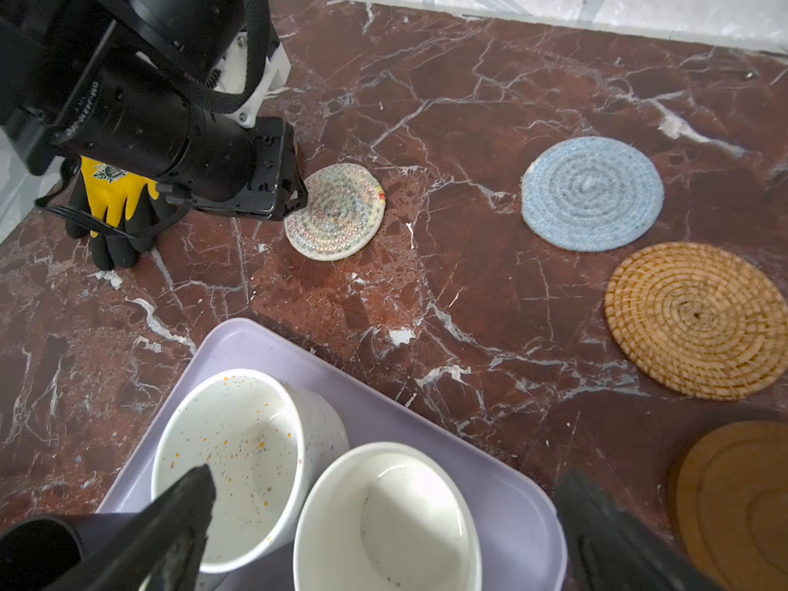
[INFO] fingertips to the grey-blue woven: 293 millimeters.
